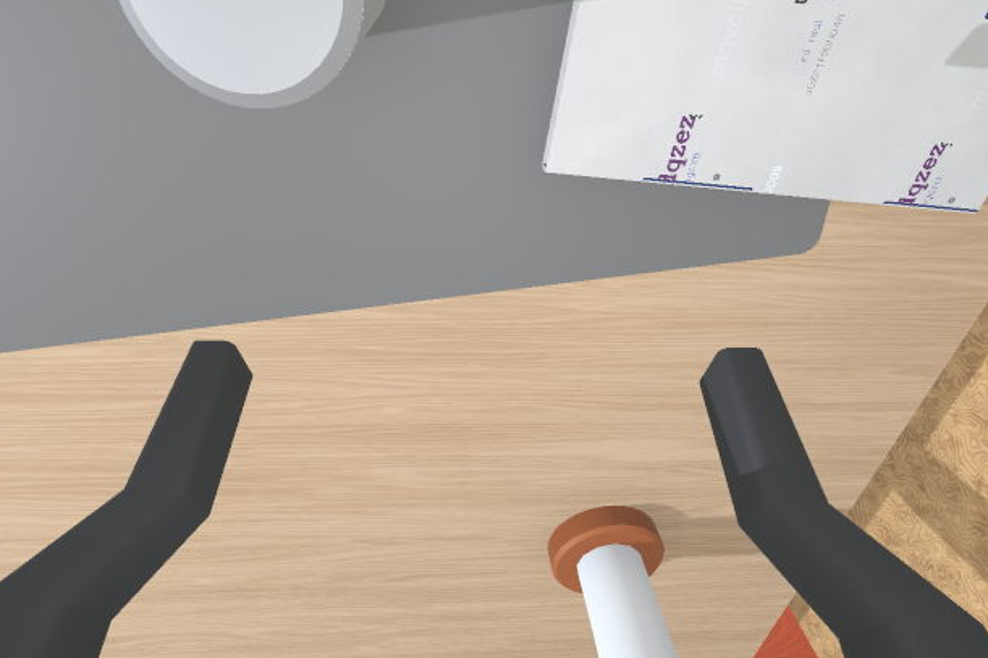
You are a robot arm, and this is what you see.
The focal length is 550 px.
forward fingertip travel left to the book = 18.9 centimeters
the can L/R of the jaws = left
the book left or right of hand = right
